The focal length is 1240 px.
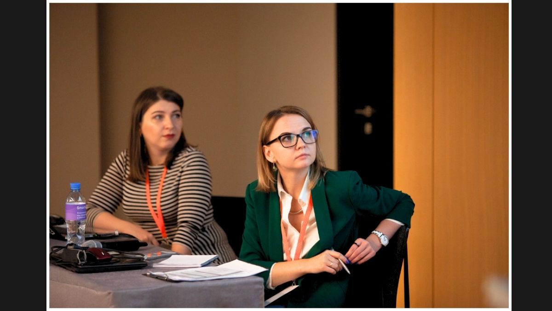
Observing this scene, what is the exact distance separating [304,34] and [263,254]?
20.9 feet

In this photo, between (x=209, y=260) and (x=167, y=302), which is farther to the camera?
(x=209, y=260)

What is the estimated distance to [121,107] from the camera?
11.8 m

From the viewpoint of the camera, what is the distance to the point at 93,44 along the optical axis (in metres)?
11.1

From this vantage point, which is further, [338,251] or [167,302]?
[338,251]

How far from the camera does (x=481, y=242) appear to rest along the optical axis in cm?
699

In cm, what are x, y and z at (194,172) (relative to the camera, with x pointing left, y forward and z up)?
(42, 645, -9)

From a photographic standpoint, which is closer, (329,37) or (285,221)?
(285,221)

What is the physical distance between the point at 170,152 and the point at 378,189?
1.83m

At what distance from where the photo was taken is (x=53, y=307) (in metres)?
4.07

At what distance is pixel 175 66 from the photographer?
11914 mm

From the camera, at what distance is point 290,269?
473 cm

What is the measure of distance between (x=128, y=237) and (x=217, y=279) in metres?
1.48

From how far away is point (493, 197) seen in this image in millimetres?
6883

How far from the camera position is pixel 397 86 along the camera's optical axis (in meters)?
7.69

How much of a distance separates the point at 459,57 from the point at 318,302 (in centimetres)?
273

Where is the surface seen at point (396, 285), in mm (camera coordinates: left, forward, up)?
(-456, 4691, -490)

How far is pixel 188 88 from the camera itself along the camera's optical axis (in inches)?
471

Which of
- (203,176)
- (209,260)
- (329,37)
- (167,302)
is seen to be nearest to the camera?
(167,302)

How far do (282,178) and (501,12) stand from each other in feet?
6.76

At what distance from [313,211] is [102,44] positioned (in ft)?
22.5

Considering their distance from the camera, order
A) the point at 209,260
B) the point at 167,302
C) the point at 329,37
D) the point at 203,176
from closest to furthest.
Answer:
the point at 167,302 → the point at 209,260 → the point at 203,176 → the point at 329,37

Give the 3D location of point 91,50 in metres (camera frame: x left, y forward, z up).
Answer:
(1.64, 11.09, 0.93)
